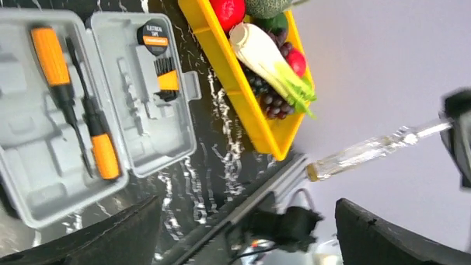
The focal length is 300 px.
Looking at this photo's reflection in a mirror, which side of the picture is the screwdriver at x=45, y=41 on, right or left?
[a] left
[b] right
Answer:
b
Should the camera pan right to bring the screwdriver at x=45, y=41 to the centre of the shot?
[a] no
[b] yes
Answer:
a
